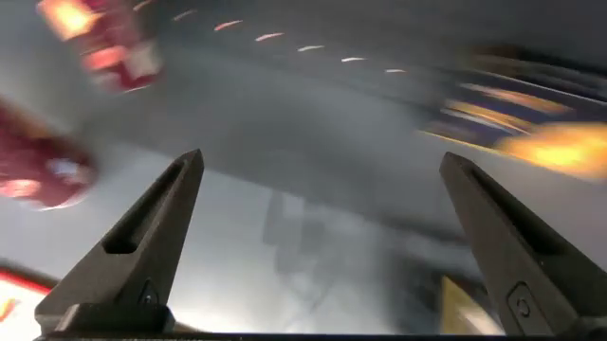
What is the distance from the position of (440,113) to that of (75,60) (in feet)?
1.503

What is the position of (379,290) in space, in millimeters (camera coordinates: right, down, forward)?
(72, 112, 287)

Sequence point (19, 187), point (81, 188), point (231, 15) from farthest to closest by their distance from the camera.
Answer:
1. point (231, 15)
2. point (81, 188)
3. point (19, 187)

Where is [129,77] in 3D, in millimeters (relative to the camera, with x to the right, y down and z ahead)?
(-197, -107, 352)

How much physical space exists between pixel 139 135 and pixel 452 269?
0.358m

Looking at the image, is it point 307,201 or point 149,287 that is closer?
point 149,287

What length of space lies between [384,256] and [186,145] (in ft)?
0.790

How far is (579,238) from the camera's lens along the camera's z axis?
328 millimetres

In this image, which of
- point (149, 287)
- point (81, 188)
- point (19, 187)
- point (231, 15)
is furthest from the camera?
point (231, 15)

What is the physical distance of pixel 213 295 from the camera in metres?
0.277

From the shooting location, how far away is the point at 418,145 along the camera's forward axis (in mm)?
365

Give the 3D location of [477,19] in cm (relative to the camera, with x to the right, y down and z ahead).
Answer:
(15.8, -13.6, 27.6)

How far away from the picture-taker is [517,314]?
0.080 meters

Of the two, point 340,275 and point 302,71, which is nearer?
point 340,275

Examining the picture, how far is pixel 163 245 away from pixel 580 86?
14.19 inches

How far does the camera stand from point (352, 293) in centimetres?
28.4

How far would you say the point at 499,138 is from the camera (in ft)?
1.164

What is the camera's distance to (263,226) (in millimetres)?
308

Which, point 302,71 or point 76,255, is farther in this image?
point 302,71

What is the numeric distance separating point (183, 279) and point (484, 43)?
14.09 inches

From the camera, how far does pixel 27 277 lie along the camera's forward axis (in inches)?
10.82

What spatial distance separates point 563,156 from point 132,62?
49.1 cm

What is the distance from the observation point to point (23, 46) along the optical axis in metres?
0.392
